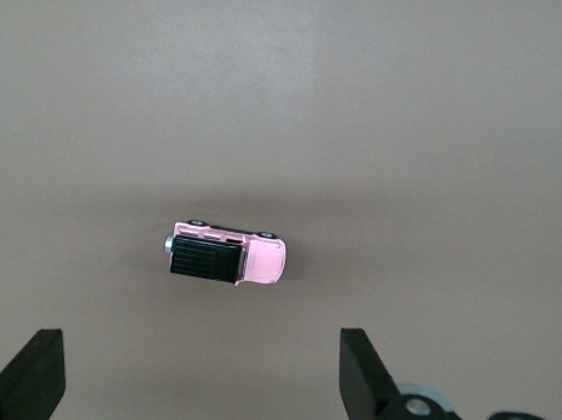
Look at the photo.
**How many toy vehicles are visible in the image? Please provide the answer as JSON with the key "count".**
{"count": 1}

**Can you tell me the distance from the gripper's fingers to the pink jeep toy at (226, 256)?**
~32 centimeters

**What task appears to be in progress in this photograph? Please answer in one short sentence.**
A gripper appears to be positioned to pick up a small toy vehicle.

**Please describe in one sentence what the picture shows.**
The picture shows a pink toy car with a black roof resting on a plain greyish-beige surface, with dark gripper fingers visible at the lower edge.

